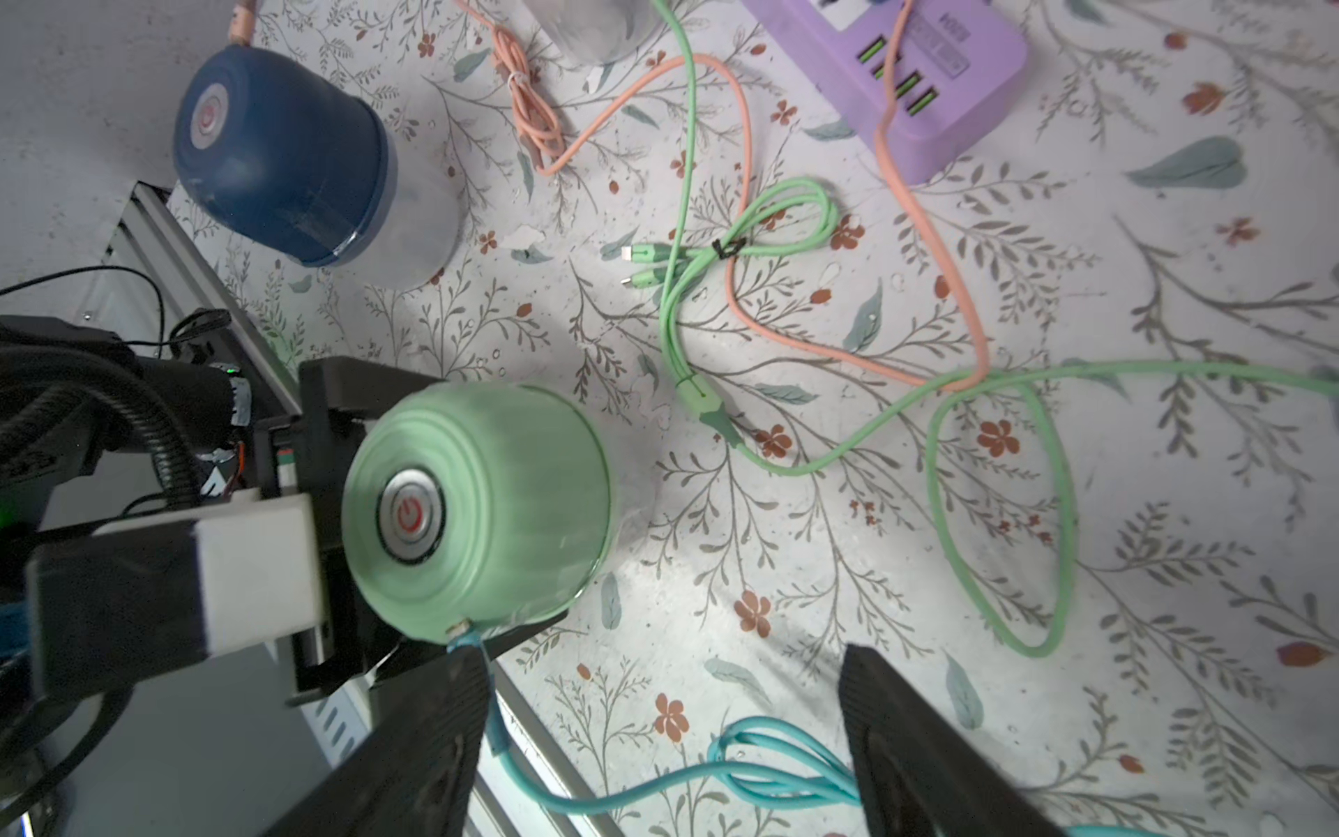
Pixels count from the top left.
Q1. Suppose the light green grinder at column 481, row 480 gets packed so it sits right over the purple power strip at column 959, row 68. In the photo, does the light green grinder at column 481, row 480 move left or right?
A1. Right

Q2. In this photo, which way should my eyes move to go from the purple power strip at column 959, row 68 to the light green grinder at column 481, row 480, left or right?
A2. Left

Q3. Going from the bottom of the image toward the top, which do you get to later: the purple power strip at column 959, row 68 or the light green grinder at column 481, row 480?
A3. The purple power strip

